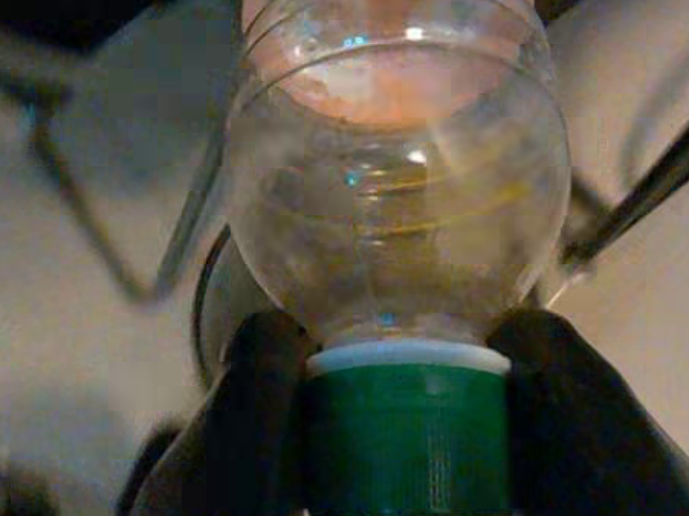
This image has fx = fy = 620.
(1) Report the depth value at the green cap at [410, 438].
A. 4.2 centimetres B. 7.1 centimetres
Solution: B
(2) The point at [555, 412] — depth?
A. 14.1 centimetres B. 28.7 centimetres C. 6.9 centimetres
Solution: C
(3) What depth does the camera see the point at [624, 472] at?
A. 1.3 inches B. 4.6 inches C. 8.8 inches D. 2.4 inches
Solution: D
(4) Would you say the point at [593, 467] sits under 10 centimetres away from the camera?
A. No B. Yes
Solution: B
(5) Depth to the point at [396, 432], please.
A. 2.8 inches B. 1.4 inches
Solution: A
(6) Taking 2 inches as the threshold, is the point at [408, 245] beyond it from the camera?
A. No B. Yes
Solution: B
